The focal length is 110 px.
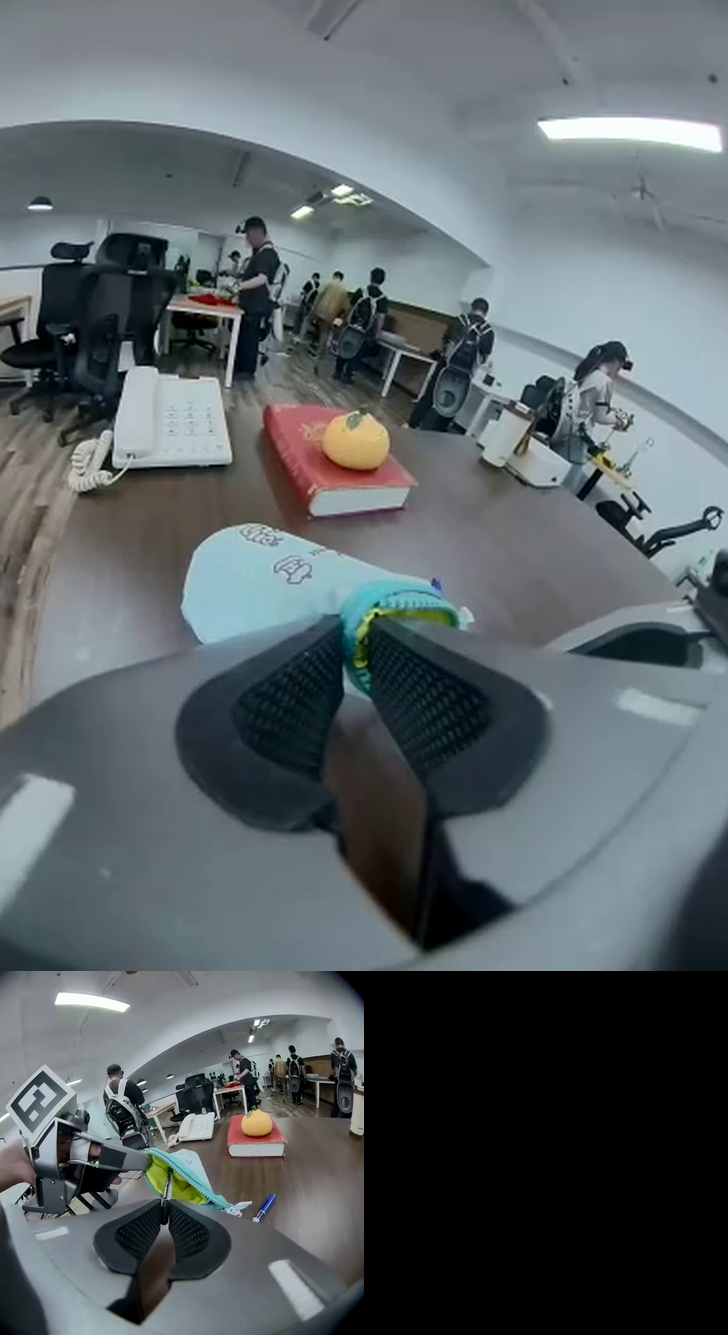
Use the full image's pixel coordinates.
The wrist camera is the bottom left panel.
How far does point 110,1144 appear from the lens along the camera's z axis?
9.9 cm

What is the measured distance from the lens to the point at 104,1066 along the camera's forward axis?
2.450 meters

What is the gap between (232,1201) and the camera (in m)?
0.216

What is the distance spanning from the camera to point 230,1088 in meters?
2.330

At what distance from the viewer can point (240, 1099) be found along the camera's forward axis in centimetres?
327.5

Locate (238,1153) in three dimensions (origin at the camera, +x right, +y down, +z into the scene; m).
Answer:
(0.175, 0.002, 0.317)

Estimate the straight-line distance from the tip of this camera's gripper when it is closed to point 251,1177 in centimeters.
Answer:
24.1

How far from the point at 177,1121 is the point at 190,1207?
99.23 inches

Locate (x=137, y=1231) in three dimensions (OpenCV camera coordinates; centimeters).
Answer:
(-3.4, 6.3, 7.0)

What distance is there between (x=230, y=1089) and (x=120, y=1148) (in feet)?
9.339

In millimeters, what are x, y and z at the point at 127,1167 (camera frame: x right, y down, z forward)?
(-66, 19, 118)

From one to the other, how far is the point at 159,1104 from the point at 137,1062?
148.1 cm

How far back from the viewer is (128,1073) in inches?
104.34

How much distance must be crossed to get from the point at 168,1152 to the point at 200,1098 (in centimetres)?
140.9

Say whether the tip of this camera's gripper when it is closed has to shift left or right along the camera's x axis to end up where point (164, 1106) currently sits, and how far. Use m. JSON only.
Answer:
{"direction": "left", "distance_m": 0.405}

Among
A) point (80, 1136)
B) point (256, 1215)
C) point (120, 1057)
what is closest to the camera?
point (80, 1136)

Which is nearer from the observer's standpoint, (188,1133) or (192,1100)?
(188,1133)

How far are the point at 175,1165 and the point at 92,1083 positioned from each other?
5.267 metres

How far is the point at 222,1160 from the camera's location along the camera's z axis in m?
0.336

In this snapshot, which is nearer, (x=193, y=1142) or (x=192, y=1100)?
(x=193, y=1142)

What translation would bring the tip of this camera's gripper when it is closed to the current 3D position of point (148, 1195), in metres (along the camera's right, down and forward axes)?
(-0.078, 0.079, 0.190)

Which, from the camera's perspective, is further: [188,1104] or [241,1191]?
[188,1104]

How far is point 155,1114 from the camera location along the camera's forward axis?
2190mm

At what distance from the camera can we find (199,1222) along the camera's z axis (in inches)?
2.79

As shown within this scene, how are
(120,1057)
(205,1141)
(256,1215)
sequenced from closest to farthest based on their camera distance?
(256,1215) → (205,1141) → (120,1057)

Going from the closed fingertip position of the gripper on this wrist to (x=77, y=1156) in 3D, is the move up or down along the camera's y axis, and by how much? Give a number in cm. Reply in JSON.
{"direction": "up", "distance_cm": 4.3}

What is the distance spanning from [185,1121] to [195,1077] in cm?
116.4
